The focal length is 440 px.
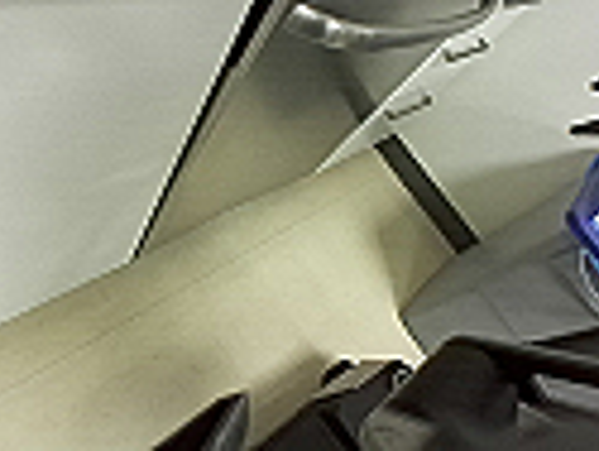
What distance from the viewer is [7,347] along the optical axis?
877mm

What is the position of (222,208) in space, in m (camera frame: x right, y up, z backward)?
(-0.190, 0.042, -1.083)

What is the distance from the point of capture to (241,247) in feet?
4.089

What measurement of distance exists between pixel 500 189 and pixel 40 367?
1.450m

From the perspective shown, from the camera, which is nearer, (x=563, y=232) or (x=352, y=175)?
(x=563, y=232)

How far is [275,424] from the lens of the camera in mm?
1056

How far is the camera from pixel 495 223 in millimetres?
1585

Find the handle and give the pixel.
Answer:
(390, 35)

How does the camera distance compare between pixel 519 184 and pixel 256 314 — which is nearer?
pixel 256 314

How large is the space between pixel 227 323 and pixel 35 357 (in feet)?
1.373

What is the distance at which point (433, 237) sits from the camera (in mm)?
1715

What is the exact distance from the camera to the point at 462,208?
1.652 meters

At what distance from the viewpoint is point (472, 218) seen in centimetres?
163.9

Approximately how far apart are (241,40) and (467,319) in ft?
3.334

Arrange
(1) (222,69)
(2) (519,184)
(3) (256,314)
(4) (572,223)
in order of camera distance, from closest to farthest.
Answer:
(1) (222,69) → (4) (572,223) → (3) (256,314) → (2) (519,184)

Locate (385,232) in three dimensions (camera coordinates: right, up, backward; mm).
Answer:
(317, -26, -1591)

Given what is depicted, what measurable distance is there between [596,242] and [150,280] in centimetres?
99.3

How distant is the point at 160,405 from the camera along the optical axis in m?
0.957
